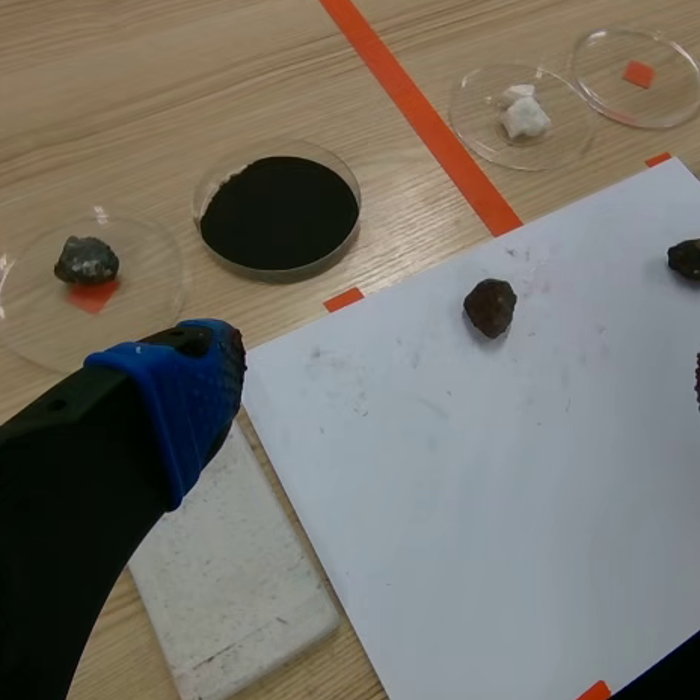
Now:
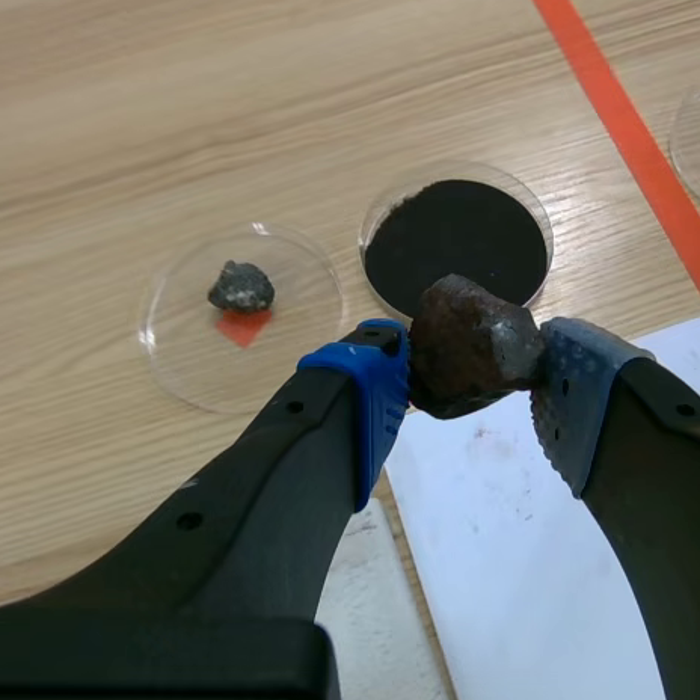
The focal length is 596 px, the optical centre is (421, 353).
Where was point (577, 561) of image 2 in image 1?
[409, 440]
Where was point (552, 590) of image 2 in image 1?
[392, 465]
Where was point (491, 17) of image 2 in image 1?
[292, 25]
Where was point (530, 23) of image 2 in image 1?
[326, 28]
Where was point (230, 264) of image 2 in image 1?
[72, 239]
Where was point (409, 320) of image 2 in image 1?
[245, 271]
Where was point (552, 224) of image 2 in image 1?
[361, 184]
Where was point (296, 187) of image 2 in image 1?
[130, 176]
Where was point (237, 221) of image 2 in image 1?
[75, 208]
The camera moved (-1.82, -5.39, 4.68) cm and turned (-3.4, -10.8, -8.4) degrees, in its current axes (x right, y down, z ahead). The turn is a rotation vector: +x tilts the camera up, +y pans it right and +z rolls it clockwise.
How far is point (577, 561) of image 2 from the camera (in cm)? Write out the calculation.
In image 1: (409, 440)
Lens distortion: small
Without the rotation = (409, 440) rotated by (3.4, 10.8, 8.4) degrees = (511, 411)
Shift in y = 411 - 561 = -150 px
Pixels from centre = 411 - 353 = 58 px
Depth = (focal length * move down - pixels from centre * move ahead) / shift = (596 * (-5.39) - 58 * 4.68) / (-150) = (-3212.44 - 271.44) / (-150) = -3483.88 / (-150) = 23.2 cm
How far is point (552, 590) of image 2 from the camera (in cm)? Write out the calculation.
In image 1: (392, 465)
Lens distortion: small
Without the rotation = (392, 465) rotated by (3.4, 10.8, 8.4) degrees = (491, 432)
Shift in y = 432 - 590 = -158 px
Pixels from centre = 432 - 353 = 79 px
Depth = (focal length * move down - pixels from centre * move ahead) / shift = (596 * (-5.39) - 79 * 4.68) / (-158) = (-3212.44 - 369.72) / (-158) = -3582.16 / (-158) = 22.7 cm
